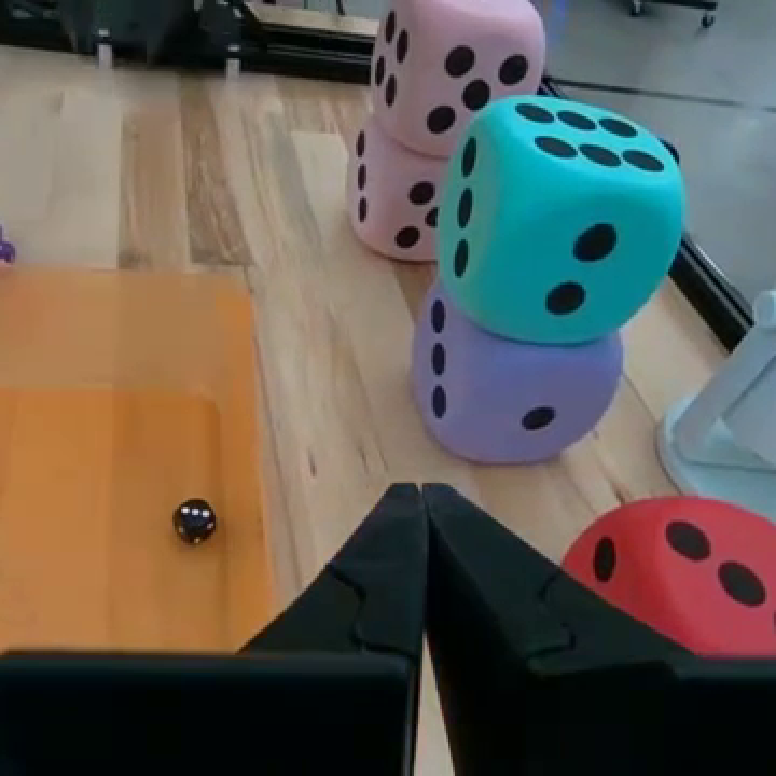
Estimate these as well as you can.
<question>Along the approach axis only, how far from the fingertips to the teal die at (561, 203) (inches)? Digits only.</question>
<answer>6.8</answer>
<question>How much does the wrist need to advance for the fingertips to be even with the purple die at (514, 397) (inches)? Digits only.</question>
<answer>8.3</answer>
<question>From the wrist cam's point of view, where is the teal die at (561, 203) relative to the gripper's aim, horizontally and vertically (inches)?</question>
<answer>2.6 to the right, 1.2 up</answer>
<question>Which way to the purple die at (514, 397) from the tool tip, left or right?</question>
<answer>right</answer>
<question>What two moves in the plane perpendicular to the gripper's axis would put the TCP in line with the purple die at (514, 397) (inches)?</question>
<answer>2.5 to the right, 2.4 down</answer>
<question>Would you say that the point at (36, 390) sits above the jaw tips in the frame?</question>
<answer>yes</answer>
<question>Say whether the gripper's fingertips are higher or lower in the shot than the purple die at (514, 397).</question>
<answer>lower</answer>
